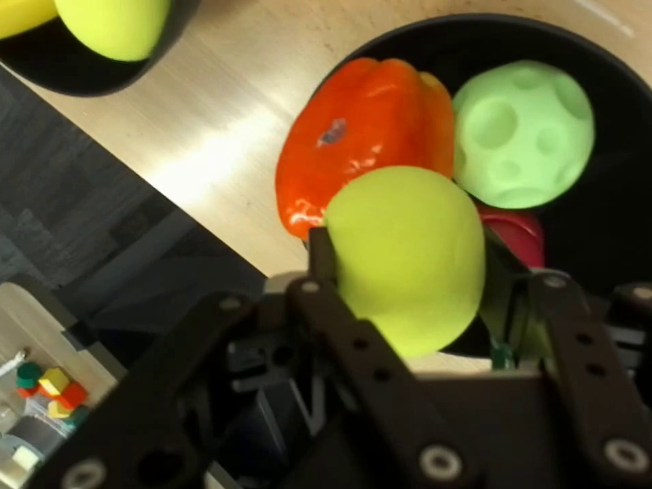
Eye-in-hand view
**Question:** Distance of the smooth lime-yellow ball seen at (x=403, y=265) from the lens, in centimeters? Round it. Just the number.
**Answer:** 14

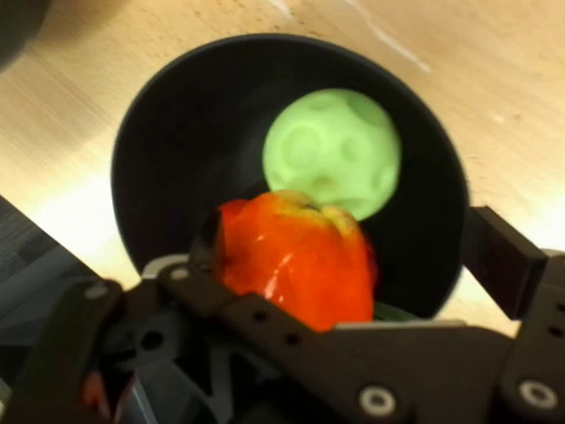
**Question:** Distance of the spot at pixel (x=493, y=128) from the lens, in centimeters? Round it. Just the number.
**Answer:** 22

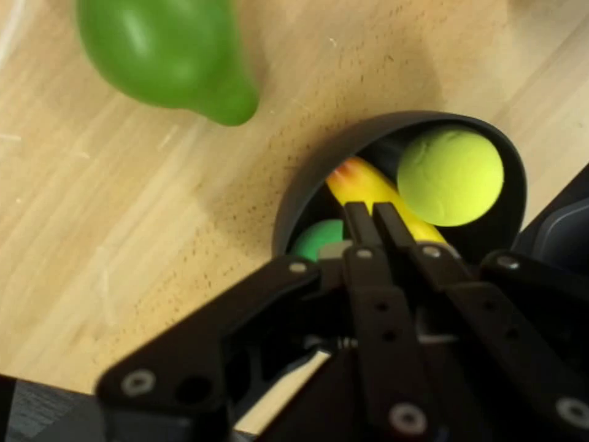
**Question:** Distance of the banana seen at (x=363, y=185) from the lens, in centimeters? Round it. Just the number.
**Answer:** 26

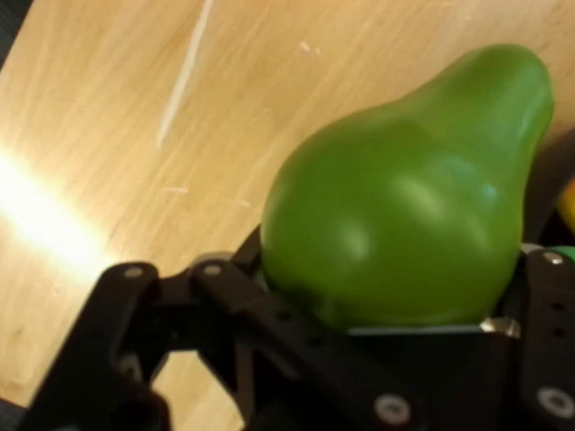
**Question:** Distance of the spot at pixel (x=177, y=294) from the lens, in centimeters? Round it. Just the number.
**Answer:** 11

